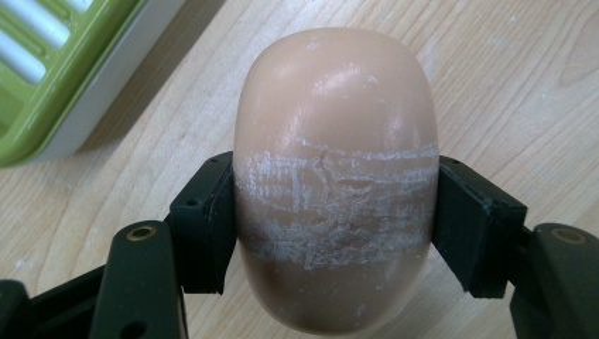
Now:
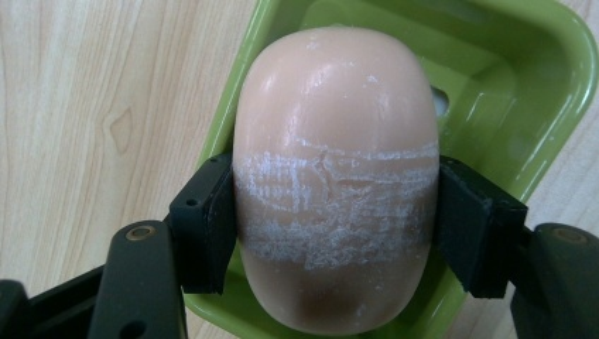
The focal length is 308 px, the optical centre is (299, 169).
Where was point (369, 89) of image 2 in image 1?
moved
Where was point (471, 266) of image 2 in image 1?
on the gripper
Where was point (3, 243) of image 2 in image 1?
out of view
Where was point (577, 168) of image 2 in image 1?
[264, 40]
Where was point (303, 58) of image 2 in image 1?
moved
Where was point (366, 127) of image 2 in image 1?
moved
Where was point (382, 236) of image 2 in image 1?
moved
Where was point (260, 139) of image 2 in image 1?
moved
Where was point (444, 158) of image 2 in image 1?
on the gripper
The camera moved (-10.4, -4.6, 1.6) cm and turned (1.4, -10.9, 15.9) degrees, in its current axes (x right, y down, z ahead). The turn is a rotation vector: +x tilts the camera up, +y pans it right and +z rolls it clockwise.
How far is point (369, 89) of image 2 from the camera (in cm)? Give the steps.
Match in image 1: it moved, so can't triangulate
Estimated depth ≈ 6.3 cm
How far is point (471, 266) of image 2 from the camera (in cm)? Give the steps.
Match in image 1: it moves with the camera, so can't triangulate
Estimated depth ≈ 6.7 cm
